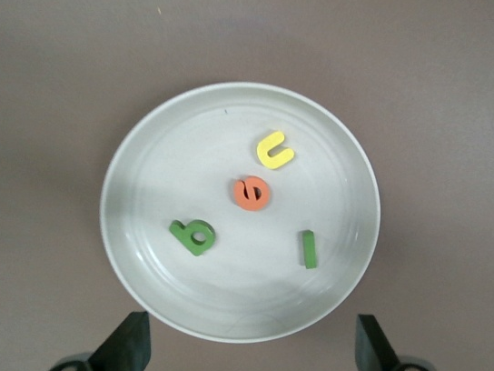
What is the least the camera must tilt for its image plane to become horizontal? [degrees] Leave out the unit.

15

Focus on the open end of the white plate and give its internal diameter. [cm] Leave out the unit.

19

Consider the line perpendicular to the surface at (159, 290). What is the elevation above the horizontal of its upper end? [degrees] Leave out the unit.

52

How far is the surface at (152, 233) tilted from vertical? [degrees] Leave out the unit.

75

